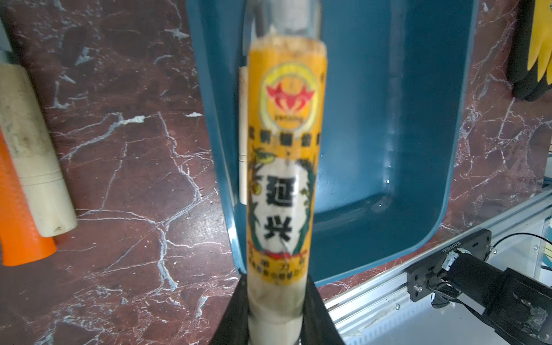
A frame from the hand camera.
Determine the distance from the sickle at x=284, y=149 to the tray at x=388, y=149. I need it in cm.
27.1 centimeters
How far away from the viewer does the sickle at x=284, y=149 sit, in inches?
1.9 inches
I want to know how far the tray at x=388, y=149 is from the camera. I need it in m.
0.270 meters
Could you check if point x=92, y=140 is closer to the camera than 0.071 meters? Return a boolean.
false
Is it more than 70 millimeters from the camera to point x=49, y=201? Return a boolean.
true
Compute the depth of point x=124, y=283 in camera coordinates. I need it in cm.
21.2 centimeters
